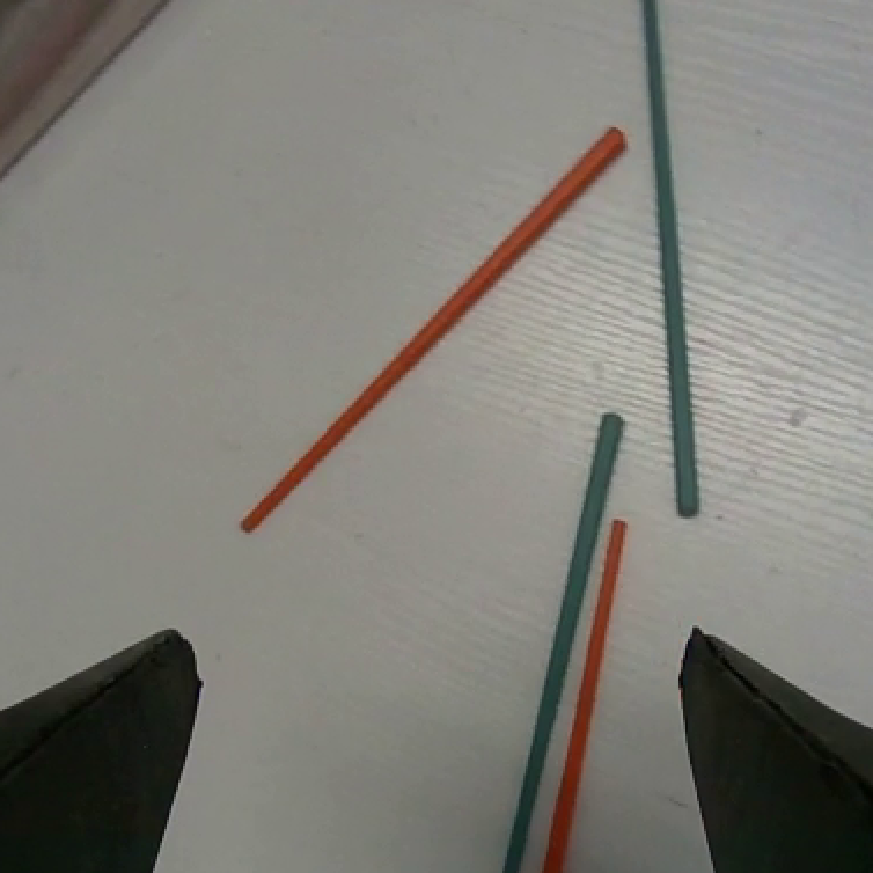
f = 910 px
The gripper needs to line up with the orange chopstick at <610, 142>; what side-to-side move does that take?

right 4.9 centimetres

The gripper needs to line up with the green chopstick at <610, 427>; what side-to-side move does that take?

right 4.9 centimetres

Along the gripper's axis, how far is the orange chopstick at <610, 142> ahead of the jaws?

approximately 20.8 centimetres

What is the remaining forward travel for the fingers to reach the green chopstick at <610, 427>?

approximately 13.8 centimetres

